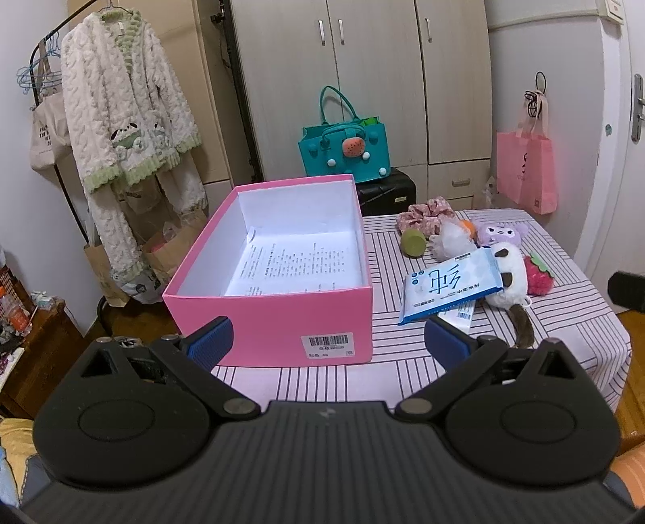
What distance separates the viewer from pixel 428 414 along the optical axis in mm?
56

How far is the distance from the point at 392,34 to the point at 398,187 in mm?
615

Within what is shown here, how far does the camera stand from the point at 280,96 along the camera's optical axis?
1.015 m

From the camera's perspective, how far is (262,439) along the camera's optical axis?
0.048m

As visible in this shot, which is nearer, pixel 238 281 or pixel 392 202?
pixel 238 281

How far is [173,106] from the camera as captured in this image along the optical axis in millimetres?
939

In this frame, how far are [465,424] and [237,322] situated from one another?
0.823 ft

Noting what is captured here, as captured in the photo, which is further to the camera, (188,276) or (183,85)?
(183,85)

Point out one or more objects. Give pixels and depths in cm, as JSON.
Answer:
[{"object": "pink box", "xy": [274, 314], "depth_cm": 26.3}]

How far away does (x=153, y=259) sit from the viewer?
1.031 meters

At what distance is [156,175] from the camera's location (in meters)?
1.086

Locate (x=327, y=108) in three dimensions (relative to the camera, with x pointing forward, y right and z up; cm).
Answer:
(105.5, 0.8, 53.5)

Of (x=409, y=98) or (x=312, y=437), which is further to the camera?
(x=409, y=98)

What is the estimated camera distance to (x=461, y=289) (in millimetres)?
317

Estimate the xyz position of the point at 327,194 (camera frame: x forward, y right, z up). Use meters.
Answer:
(0.497, 0.005, 0.092)

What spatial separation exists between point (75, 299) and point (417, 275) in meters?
1.518

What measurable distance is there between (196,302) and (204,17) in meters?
1.288

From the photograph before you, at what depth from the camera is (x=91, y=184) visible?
648 mm
